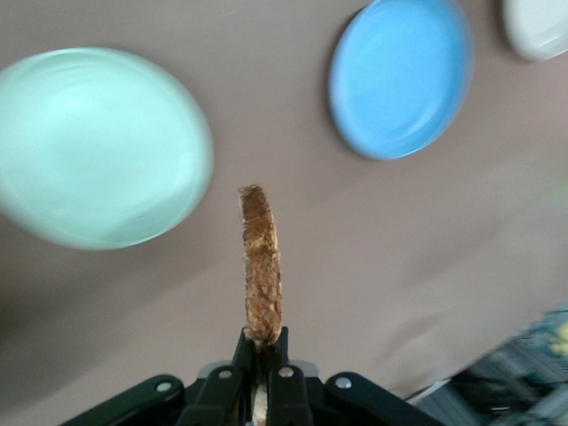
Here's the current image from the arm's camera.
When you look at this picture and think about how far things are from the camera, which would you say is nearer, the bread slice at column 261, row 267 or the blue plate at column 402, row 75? The bread slice.
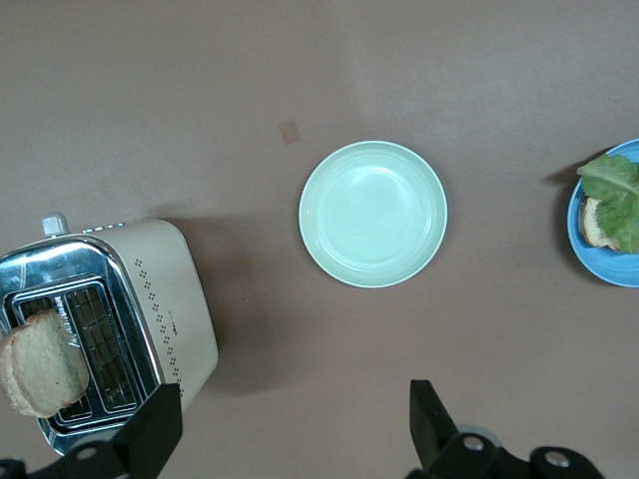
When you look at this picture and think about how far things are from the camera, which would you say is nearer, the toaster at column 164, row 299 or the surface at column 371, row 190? The toaster at column 164, row 299.
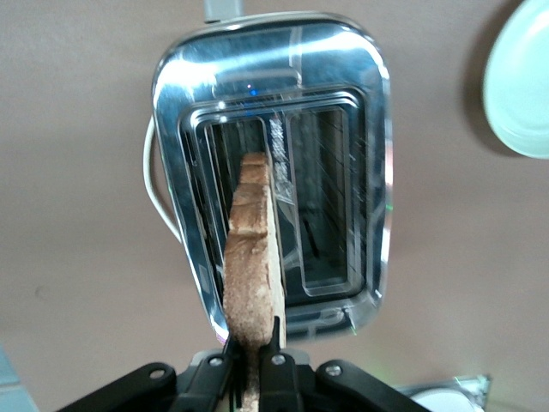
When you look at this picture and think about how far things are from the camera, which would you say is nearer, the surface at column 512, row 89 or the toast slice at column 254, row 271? The toast slice at column 254, row 271.
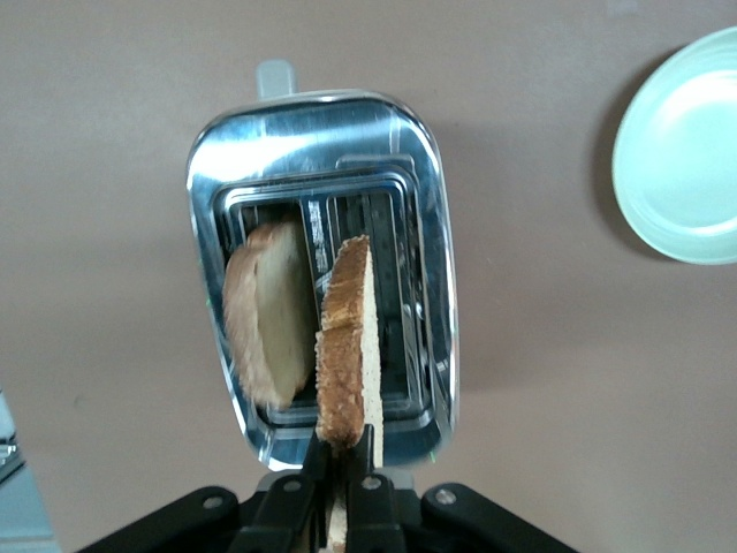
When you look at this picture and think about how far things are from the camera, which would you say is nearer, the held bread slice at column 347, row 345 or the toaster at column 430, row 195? The held bread slice.
